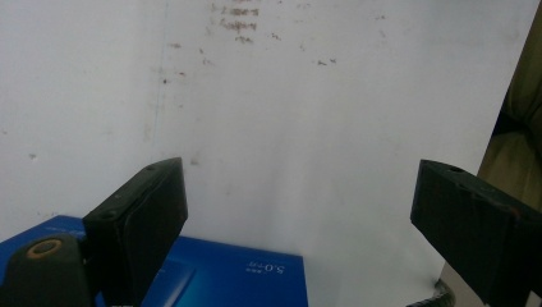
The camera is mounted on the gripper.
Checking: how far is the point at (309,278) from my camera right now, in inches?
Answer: 10.9
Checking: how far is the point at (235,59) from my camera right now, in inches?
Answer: 9.4
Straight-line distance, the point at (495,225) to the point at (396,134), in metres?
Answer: 0.199
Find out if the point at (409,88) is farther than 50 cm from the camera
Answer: Nope
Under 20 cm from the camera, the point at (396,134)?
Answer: Nope
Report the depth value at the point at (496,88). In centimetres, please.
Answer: 23.8
